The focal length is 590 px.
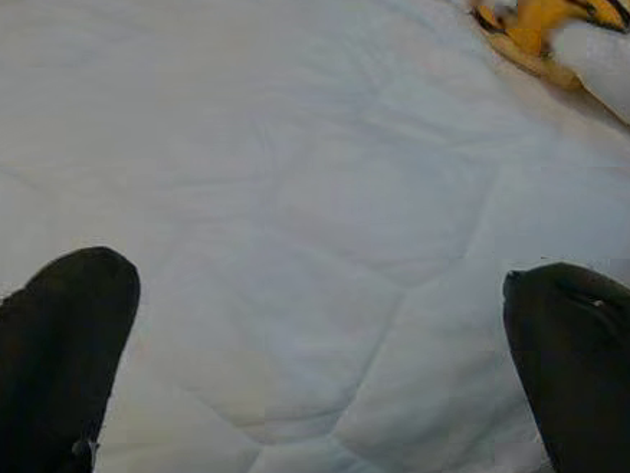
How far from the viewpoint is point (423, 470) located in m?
0.330

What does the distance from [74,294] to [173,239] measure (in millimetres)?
267

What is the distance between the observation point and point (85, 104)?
0.427m

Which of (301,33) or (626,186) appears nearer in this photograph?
(626,186)

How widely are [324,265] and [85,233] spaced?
0.466ft

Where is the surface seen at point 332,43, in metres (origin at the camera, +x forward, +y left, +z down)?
(0.474, -0.014, -0.153)

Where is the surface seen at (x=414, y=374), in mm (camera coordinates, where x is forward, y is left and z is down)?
(318, -52, 73)

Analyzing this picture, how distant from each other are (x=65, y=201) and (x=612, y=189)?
339mm

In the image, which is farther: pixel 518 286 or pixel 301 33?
pixel 301 33

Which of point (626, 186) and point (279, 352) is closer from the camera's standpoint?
point (279, 352)

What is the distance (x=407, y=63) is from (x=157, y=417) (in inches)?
12.26

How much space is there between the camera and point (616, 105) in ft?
1.289

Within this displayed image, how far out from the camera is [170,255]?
333 millimetres

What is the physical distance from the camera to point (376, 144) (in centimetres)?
39.5

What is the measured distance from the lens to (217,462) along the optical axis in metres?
0.289

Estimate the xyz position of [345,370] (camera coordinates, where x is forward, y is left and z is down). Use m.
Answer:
(0.309, -0.015, 0.070)

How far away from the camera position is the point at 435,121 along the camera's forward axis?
409 millimetres

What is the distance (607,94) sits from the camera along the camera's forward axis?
0.392 metres

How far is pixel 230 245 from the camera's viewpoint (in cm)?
33.9

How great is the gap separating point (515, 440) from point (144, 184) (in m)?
0.269

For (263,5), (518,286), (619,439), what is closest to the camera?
(619,439)

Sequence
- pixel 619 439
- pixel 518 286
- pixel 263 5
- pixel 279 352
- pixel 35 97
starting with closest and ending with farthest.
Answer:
pixel 619 439 < pixel 518 286 < pixel 279 352 < pixel 35 97 < pixel 263 5

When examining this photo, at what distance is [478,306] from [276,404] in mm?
124
